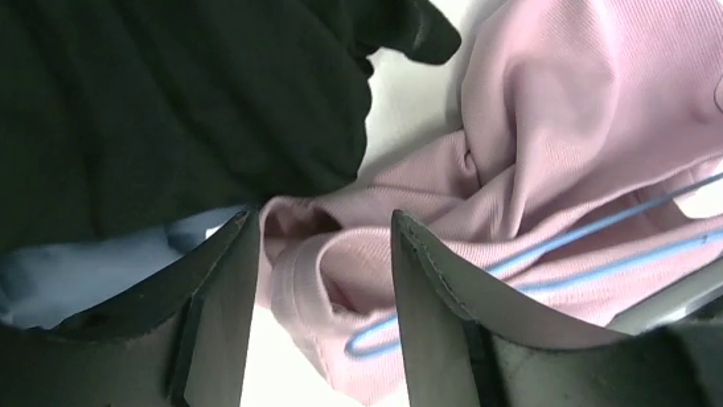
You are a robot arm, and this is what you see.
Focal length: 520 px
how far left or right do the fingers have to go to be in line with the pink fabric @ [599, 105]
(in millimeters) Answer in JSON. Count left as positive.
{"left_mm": -145}
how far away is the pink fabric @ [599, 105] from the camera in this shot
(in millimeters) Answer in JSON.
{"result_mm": 270}
